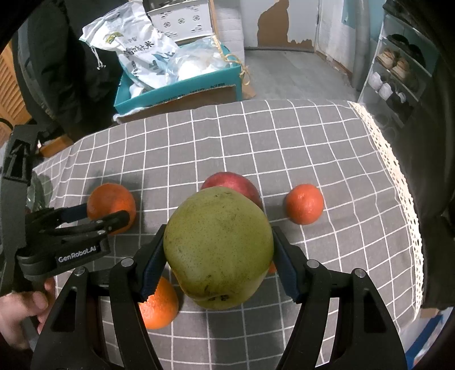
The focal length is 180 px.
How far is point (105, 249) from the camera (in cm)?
11.0
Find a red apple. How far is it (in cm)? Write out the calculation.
Position in the image: (236, 182)
Edges: (208, 177), (259, 194)
Size in pixels = sqrt((259 - 208)**2 + (194 - 177)**2) = 54 px
Real size ~ 5.4 cm
Depth = focal length * real size / size in pixels = 180 * 5.4 / 54 = 18.0 cm
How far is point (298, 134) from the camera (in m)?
0.235
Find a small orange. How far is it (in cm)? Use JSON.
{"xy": [303, 204], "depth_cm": 16.2}
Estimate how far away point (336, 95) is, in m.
0.827
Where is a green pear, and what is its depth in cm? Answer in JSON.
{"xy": [219, 250], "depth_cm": 7.1}
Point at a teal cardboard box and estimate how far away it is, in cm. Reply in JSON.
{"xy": [176, 91], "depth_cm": 38.8}
